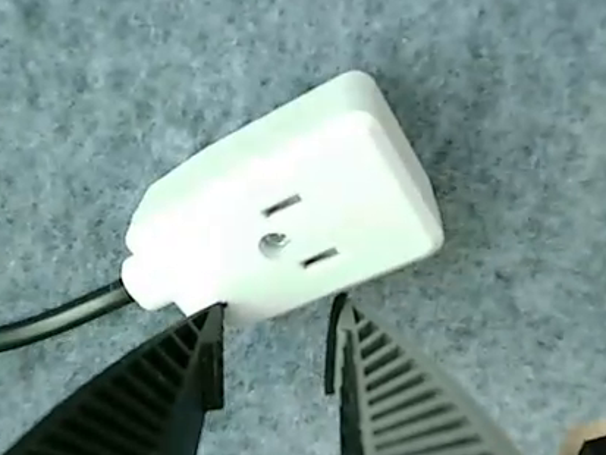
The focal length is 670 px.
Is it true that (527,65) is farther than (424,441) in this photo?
Yes

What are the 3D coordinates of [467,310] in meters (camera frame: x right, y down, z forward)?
(0.037, 0.019, 0.155)

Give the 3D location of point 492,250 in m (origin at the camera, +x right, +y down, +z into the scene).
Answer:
(0.040, 0.005, 0.148)

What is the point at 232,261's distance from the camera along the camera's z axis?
0.423ft

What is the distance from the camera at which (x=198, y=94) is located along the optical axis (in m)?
0.126

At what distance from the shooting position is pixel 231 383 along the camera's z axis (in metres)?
0.155

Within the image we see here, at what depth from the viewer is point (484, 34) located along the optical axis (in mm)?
126

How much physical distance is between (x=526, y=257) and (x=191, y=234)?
7.3 cm

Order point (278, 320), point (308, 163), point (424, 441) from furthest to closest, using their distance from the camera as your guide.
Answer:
point (278, 320) → point (308, 163) → point (424, 441)

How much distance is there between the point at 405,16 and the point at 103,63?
0.056 metres

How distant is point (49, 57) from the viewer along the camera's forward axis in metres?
0.119

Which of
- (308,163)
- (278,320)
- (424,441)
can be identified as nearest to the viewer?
(424,441)

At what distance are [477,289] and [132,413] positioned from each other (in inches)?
3.32

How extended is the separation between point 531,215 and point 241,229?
0.205 ft

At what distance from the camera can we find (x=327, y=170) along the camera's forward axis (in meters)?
0.118

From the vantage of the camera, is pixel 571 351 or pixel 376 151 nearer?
pixel 376 151

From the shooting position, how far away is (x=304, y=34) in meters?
0.122

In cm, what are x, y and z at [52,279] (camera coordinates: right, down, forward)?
(-5.5, 1.2, 14.4)

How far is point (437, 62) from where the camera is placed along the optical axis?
12.8 cm

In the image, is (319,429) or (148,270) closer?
(148,270)

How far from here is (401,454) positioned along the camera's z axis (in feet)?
0.299

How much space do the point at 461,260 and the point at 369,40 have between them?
0.174ft

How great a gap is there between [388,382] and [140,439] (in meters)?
0.039
